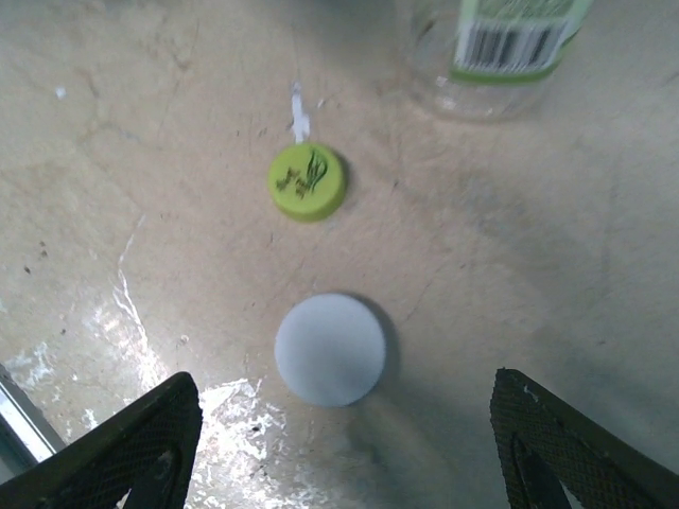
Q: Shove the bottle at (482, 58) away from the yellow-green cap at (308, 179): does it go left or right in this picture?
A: Right
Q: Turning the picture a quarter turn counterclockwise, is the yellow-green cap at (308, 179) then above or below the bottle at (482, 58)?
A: Below
